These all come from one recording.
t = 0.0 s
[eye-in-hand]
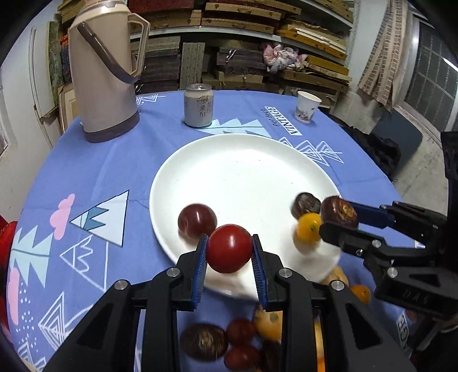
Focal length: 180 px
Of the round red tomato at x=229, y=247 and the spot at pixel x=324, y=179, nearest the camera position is the round red tomato at x=229, y=247.
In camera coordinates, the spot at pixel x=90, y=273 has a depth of 14.7 cm.
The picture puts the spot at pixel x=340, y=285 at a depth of 6.3 cm.
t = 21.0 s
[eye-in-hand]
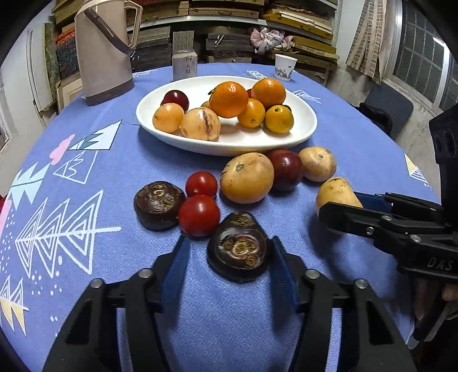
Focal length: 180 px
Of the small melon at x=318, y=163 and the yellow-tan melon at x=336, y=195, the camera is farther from the small melon.
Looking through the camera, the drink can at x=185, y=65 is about 33.3 cm away.
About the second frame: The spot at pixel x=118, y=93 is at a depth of 34.0 cm.
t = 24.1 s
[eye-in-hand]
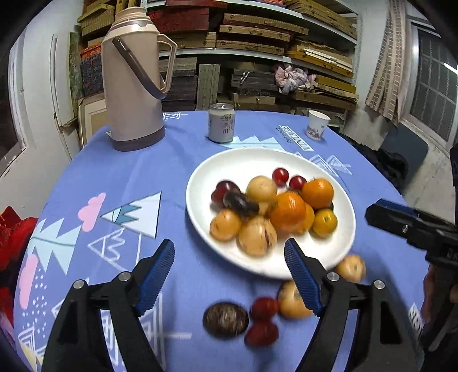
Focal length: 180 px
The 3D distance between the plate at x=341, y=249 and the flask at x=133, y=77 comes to 48.7 cm.
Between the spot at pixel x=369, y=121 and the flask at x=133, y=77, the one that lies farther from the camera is the spot at pixel x=369, y=121.
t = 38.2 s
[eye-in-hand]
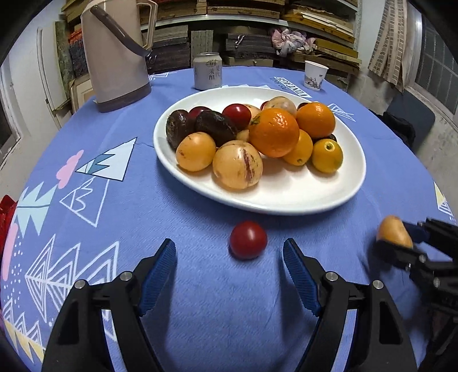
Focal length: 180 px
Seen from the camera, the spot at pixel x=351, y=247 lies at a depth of 13.1 cm.
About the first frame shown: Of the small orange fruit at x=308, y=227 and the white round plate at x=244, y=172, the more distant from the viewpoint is the white round plate.
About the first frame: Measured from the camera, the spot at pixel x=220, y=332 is 12.2 cm away.
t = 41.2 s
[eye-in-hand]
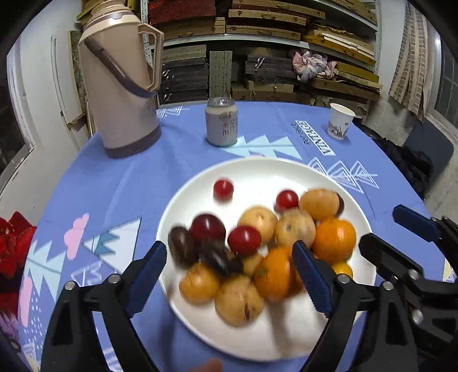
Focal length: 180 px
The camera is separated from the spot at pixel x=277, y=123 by 43.5 cm.
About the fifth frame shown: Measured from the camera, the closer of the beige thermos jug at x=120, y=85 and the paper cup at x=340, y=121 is the beige thermos jug.
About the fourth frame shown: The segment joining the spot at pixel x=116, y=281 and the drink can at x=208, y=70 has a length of 39.5 cm.
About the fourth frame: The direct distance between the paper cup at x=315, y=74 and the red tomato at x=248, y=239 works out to 50.7 cm.
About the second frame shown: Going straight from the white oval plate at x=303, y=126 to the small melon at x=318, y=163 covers 8.8 cm.
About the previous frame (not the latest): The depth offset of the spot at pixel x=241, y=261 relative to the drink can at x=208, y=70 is -18.2 cm.
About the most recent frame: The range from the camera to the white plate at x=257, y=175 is 26.1 cm.
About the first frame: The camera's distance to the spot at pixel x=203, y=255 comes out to 10.1 cm.
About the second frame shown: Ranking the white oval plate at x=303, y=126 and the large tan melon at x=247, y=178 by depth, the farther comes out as the white oval plate.
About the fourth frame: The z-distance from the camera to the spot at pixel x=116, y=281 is 6.5 cm.
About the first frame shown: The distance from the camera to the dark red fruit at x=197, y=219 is 16.8 cm.
